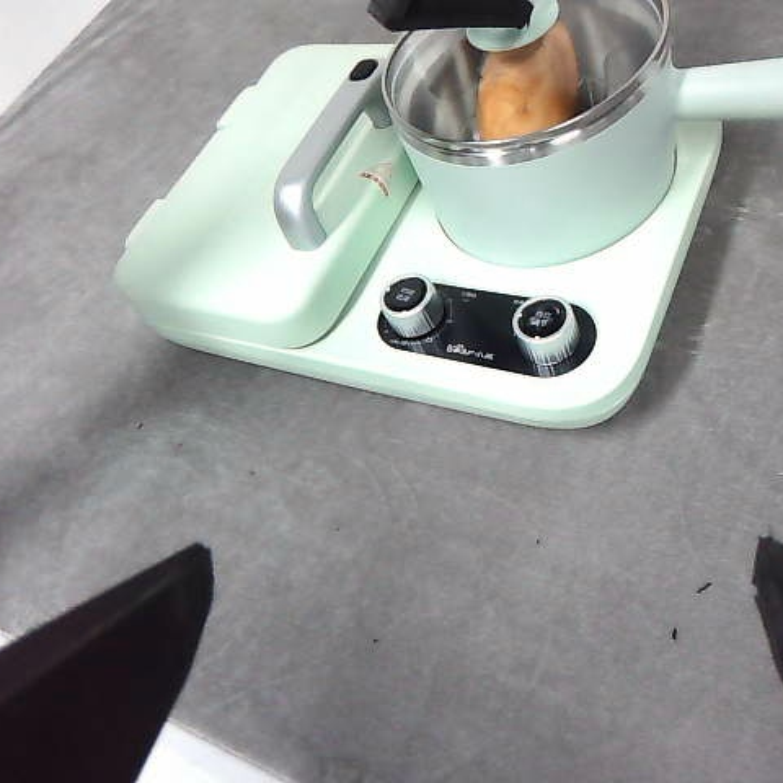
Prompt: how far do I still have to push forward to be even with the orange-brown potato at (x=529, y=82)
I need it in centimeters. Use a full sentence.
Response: Along the gripper's pointing direction, the orange-brown potato at (x=529, y=82) lies ahead of the fingertips by 32.1cm.

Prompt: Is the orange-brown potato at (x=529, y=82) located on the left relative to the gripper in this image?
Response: No

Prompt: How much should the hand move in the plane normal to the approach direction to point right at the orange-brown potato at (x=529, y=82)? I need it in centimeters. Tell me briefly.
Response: Shift 2.5cm to the right and 8.2cm up.

